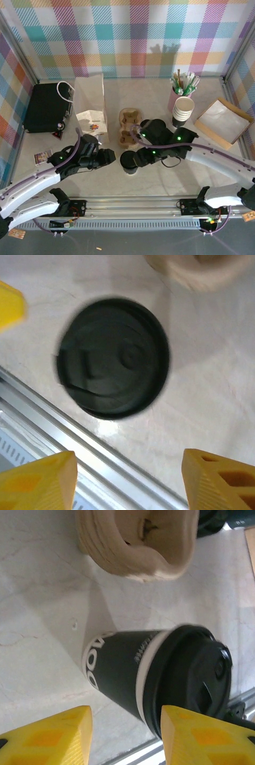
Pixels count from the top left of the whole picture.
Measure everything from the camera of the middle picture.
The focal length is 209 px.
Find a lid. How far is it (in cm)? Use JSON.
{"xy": [112, 364], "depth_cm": 14.0}
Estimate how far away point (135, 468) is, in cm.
27.9
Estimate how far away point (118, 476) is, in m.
0.288
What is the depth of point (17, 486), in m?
0.071
